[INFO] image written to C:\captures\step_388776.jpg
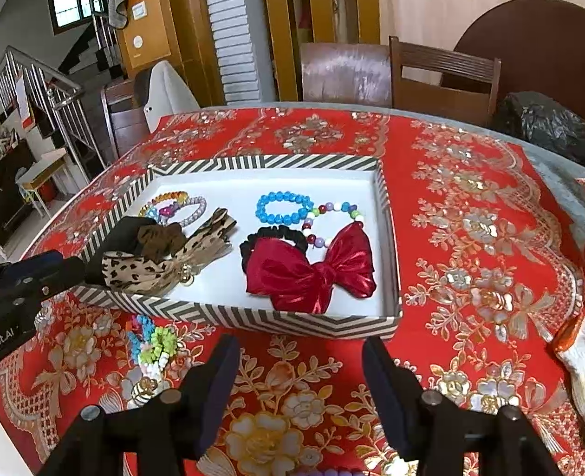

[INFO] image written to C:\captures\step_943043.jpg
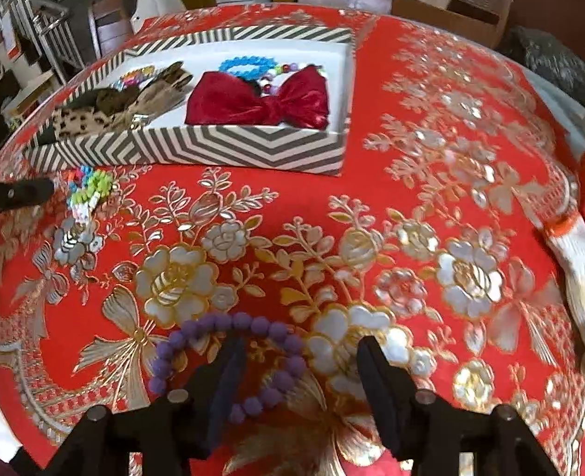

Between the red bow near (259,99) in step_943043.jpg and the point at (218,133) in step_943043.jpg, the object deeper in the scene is the red bow near (259,99) in step_943043.jpg.
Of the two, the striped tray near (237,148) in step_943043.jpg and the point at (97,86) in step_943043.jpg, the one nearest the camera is the striped tray near (237,148) in step_943043.jpg.
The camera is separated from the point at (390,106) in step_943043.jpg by 231 mm.
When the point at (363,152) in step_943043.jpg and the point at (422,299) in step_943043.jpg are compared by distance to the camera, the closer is the point at (422,299) in step_943043.jpg.
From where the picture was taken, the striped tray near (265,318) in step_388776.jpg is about 194 mm away.
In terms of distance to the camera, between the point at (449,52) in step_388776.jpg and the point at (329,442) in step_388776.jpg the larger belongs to the point at (449,52) in step_388776.jpg.
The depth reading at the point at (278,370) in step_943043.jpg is 121 mm.
